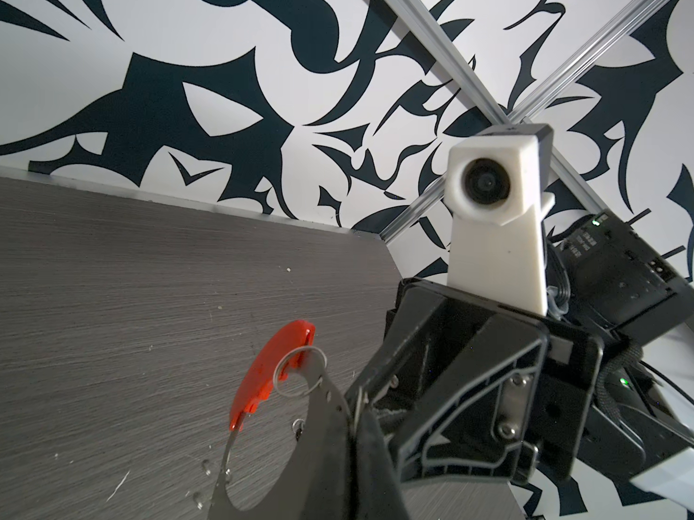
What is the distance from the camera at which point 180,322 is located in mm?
406

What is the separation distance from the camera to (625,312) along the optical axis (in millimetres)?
180

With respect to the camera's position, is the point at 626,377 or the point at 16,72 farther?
the point at 16,72

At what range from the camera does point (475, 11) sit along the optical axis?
0.48m

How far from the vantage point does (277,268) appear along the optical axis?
1.890 feet

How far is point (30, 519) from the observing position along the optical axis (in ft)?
0.82

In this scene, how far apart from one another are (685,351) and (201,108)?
89.8 centimetres

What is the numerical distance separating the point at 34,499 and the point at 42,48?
388 mm

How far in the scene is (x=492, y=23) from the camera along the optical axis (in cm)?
51.4

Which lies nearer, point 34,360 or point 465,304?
point 465,304

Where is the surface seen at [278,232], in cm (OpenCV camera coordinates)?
(-13.5, -5.3, 63.3)

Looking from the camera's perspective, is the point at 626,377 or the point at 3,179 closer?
the point at 626,377

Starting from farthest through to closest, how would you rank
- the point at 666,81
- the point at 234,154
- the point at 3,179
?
the point at 666,81, the point at 234,154, the point at 3,179

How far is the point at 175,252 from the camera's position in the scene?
45.5 centimetres

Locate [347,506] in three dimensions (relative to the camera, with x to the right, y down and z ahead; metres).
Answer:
(0.000, 0.046, 0.065)

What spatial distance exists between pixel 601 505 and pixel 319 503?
88.5 cm

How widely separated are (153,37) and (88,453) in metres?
0.40

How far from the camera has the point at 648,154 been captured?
1.985 ft

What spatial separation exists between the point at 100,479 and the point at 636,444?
1.356 ft

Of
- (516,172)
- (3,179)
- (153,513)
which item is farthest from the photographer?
(3,179)

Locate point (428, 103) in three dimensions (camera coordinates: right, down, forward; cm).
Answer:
(16.0, -29.0, 61.3)

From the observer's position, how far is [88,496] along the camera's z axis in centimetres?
27.6

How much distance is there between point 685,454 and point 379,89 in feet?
1.78
